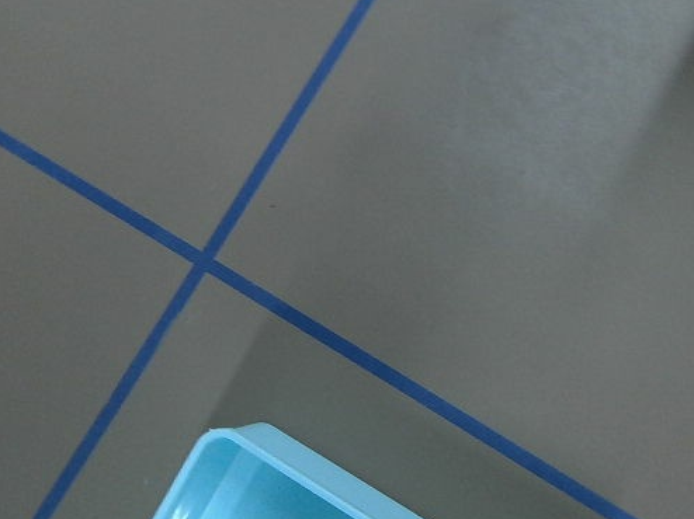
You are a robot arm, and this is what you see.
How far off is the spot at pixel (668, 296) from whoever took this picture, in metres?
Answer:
Its depth is about 0.431 metres.
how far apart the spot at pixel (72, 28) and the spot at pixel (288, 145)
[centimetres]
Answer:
Around 18.3 centimetres, point to point.
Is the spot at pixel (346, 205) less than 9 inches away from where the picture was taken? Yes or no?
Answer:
no
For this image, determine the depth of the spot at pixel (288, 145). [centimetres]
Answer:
The camera is 45.3 centimetres from the spot at pixel (288, 145).
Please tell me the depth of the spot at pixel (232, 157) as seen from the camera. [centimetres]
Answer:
Estimated at 45.4 centimetres.
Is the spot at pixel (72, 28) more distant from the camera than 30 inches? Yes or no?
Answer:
no
